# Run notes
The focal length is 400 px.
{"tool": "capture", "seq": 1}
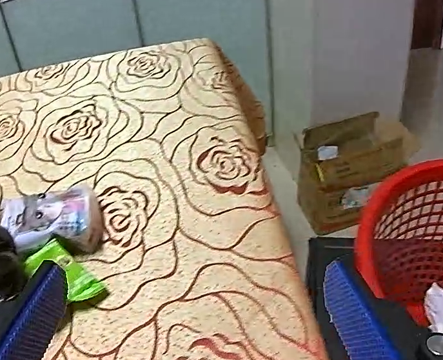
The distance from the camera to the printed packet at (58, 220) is 23 cm.
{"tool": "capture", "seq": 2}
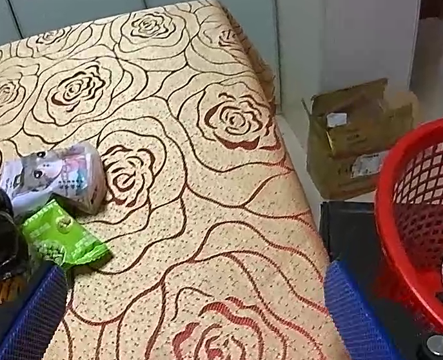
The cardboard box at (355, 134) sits 97 cm from the camera.
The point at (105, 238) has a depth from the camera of 23 cm.
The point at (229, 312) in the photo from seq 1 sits 21 cm from the camera.
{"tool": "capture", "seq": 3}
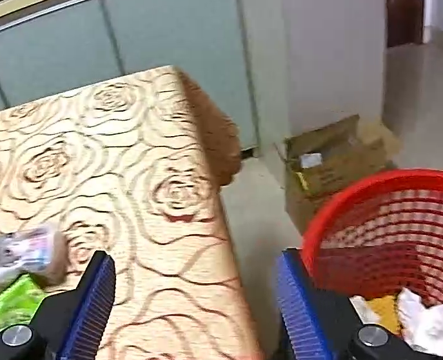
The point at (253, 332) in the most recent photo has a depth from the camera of 23 cm.
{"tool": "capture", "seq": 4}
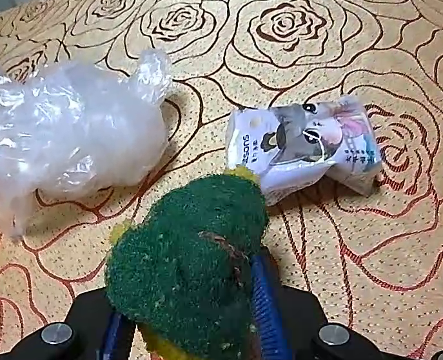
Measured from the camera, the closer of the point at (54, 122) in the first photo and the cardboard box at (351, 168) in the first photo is the point at (54, 122) in the first photo.
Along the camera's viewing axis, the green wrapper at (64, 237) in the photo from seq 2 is 21 cm out.
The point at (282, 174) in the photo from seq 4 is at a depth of 16 cm.
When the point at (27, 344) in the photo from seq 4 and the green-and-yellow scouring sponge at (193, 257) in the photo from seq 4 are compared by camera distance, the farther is the green-and-yellow scouring sponge at (193, 257) in the photo from seq 4.
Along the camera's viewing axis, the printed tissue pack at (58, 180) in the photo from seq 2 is 22 cm out.
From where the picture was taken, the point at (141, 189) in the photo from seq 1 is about 30 cm away.
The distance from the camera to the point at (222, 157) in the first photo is 32 cm.
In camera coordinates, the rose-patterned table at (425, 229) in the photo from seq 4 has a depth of 16 cm.
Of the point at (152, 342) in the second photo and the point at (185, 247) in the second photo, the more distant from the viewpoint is the point at (185, 247) in the second photo.
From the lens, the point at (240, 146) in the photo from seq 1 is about 33 cm away.
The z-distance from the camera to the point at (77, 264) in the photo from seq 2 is 21 cm.
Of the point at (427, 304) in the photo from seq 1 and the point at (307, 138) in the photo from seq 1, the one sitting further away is the point at (307, 138) in the photo from seq 1.
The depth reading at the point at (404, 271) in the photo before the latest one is 37 cm.
